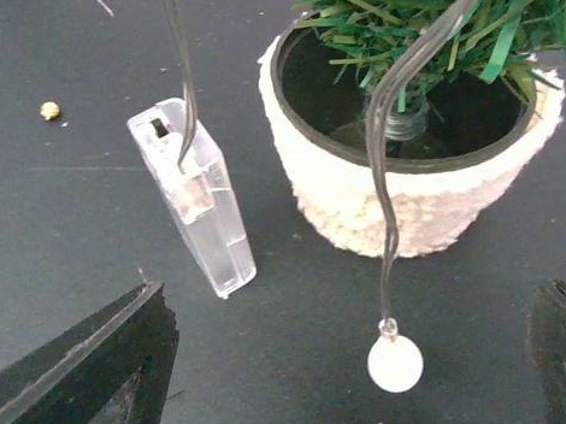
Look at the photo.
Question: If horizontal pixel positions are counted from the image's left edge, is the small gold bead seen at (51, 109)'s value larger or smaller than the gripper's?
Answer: smaller

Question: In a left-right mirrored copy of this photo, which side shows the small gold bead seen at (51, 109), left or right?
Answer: right

